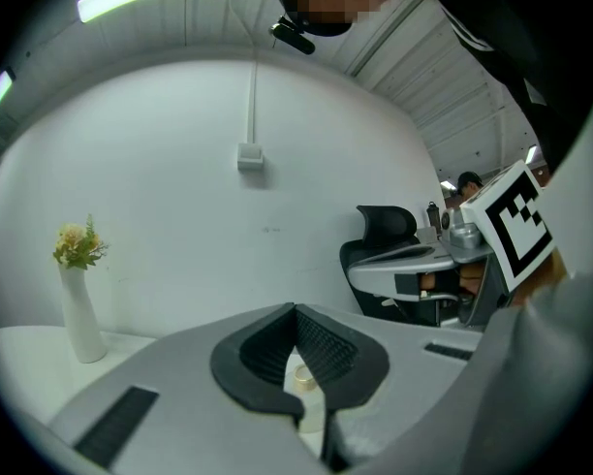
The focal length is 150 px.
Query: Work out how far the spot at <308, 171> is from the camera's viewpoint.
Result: Estimated at 53.4 cm.
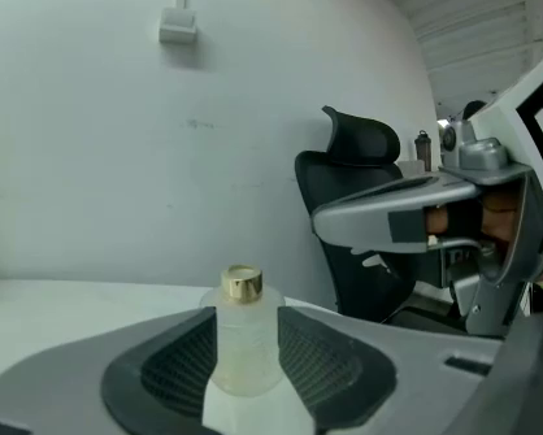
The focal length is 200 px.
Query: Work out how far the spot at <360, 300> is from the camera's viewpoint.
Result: Estimated at 50.7 cm.
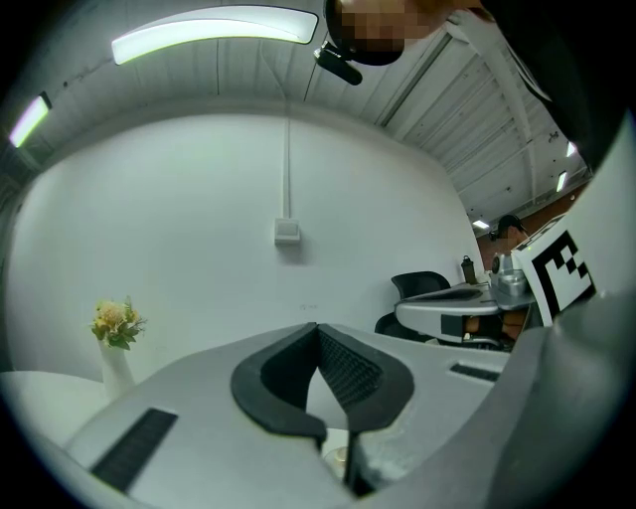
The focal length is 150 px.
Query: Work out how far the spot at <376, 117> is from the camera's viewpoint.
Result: Estimated at 89.9 cm.
